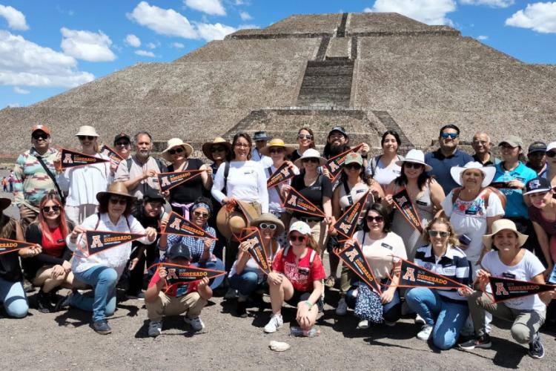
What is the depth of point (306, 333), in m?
4.977
